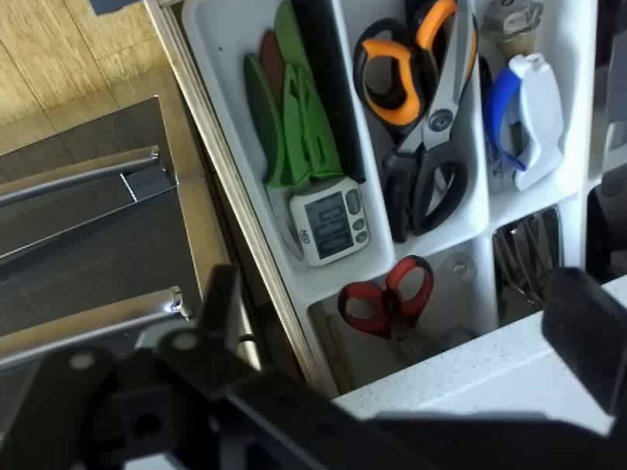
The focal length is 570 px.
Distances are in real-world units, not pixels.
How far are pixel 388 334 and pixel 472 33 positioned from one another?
30.6cm

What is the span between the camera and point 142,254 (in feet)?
2.280

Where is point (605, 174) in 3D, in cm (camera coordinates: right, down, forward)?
(26.7, -5.5, 53.7)

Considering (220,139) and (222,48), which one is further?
(222,48)

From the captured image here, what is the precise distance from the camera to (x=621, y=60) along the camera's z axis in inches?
18.73

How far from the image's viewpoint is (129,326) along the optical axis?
48.7 centimetres

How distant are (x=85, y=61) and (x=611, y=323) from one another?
3.896ft

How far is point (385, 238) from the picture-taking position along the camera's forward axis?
19.71 inches

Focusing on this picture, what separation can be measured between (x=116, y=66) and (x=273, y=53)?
859mm

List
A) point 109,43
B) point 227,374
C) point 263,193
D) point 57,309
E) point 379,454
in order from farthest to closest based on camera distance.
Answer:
point 109,43 > point 57,309 > point 263,193 > point 227,374 > point 379,454

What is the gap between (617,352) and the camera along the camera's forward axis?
5.17 inches

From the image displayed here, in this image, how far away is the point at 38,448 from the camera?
3.31 inches

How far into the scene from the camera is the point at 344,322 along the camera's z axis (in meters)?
0.571

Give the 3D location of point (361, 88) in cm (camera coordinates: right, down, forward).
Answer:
(3.2, -10.1, 39.0)

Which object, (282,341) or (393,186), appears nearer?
(393,186)

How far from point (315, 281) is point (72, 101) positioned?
0.876 m

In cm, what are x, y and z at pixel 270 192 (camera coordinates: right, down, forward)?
(-3.7, -3.6, 47.6)

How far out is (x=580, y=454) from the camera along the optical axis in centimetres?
9.0

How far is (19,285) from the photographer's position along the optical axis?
2.335 ft

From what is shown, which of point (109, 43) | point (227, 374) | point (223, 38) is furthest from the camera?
point (109, 43)

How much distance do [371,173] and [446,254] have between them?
152mm

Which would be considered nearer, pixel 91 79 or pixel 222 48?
pixel 222 48

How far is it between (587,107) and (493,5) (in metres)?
0.124
